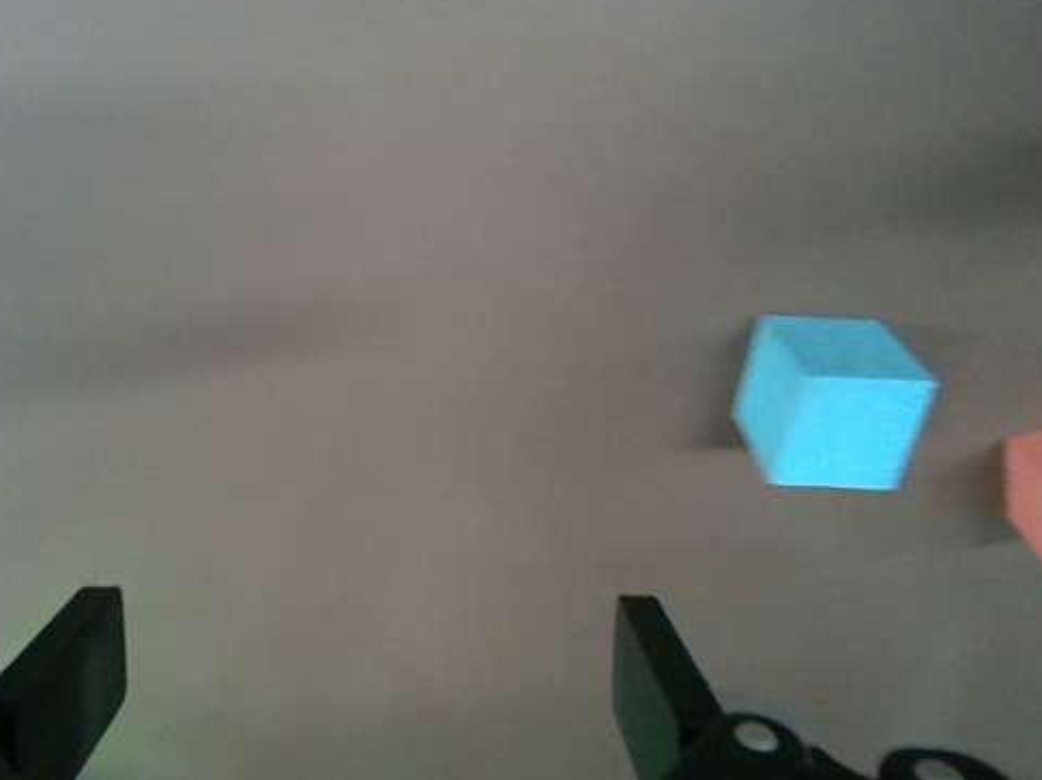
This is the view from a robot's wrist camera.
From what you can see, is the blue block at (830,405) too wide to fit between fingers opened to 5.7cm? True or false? True.
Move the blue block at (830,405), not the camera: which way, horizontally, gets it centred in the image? Left.
